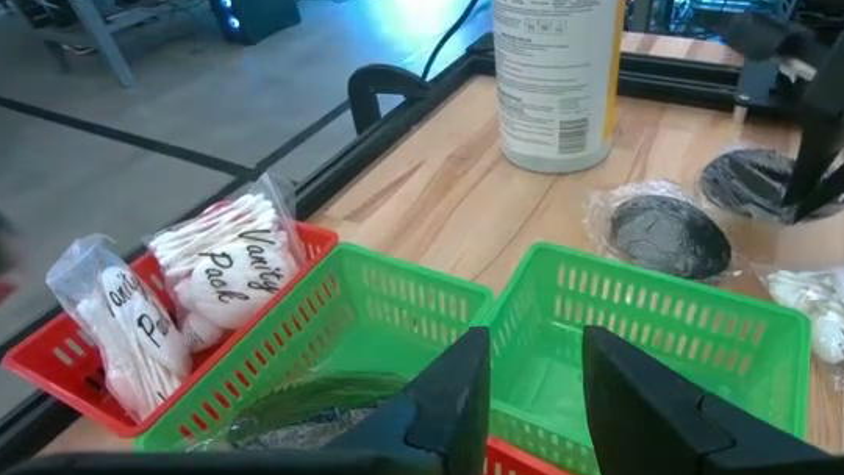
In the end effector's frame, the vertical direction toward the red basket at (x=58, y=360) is down.
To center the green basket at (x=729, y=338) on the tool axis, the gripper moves 118 mm to the right and 82 mm down.
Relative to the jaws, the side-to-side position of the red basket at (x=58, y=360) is 260 mm to the left.
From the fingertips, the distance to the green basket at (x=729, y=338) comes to 208 mm.
